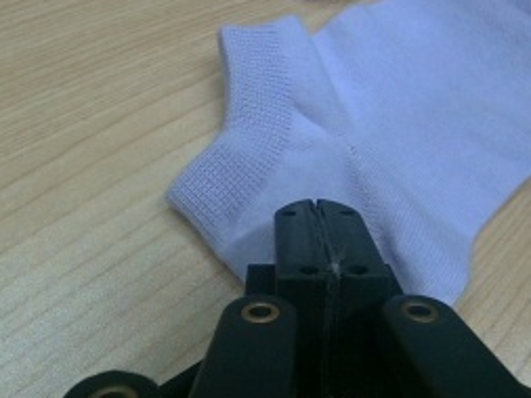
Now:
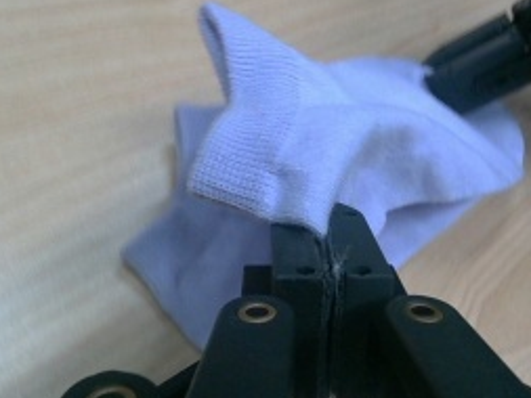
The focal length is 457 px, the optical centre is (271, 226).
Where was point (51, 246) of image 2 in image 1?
[86, 203]
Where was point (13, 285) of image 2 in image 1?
[47, 249]
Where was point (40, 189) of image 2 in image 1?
[72, 144]
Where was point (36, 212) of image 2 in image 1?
[69, 169]
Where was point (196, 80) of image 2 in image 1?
[237, 12]
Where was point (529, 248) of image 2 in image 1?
out of view
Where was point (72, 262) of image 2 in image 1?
[110, 220]
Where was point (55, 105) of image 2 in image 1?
[84, 56]
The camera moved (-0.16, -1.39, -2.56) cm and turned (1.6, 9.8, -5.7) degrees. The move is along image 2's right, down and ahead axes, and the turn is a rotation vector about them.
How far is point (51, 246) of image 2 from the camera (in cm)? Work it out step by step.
Same point in image 1: (86, 203)
Lens distortion: small
With the camera's turn undone = (86, 203) rotated by (-1.6, -9.8, 5.7) degrees = (-9, 190)
Shift in x = -9 - 51 = -60 px
Pixels from centre = -9 - 271 = -280 px
Depth = (focal length · move right - pixels from centre · move ahead) / shift = (457 · (-0.16) - (-280) · (-2.56)) / (-60) = (-73.12 - 716.8) / (-60) = -789.92 / (-60) = 13.2 cm
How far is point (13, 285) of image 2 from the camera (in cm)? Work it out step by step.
Same point in image 1: (47, 249)
Lens distortion: small
With the camera's turn undone = (47, 249) rotated by (-1.6, -9.8, 5.7) degrees = (-62, 236)
Shift in x = -62 - 13 = -75 px
Pixels from centre = -62 - 271 = -333 px
Depth = (focal length · move right - pixels from centre · move ahead) / shift = (457 · (-0.16) - (-333) · (-2.56)) / (-75) = (-73.12 - 852.48) / (-75) = -925.6 / (-75) = 12.3 cm
